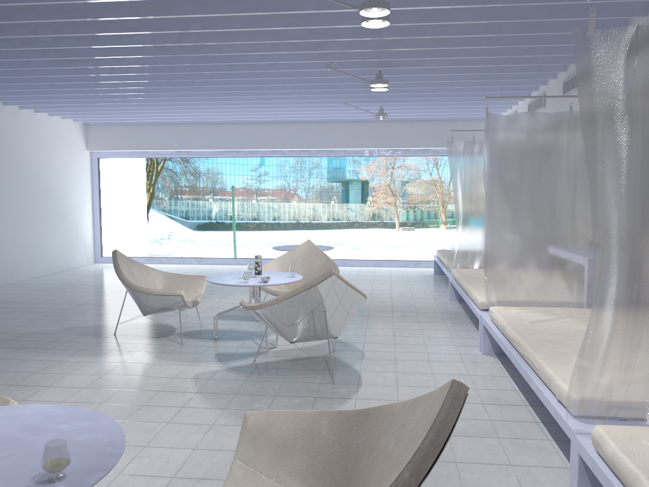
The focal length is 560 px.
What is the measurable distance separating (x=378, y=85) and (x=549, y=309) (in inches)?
99.8

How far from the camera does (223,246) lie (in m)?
11.6

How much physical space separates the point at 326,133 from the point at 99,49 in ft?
15.9

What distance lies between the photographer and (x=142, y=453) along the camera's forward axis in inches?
106

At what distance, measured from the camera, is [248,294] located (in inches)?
275

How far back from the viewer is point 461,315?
19.0 feet

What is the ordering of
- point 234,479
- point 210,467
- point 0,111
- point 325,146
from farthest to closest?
point 325,146 > point 0,111 > point 210,467 > point 234,479

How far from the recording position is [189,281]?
5307mm

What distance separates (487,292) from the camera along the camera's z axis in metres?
4.35

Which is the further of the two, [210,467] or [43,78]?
[43,78]

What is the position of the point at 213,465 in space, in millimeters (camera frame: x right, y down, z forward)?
(-509, 1017, 2574)

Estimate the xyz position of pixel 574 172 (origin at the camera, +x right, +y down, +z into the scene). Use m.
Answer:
(1.89, -0.54, 4.24)

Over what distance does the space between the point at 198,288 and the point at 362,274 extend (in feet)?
12.8

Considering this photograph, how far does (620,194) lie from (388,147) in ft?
24.1

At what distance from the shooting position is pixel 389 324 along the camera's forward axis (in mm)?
5386

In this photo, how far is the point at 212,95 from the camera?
704cm

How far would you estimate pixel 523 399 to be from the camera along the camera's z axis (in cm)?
342

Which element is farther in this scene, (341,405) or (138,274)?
(138,274)

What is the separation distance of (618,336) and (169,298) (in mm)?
3373

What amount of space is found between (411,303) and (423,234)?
486 centimetres

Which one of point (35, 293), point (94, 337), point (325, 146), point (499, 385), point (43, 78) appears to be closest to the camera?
point (499, 385)

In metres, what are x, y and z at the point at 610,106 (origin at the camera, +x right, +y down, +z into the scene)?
(1.07, -0.51, 2.10)
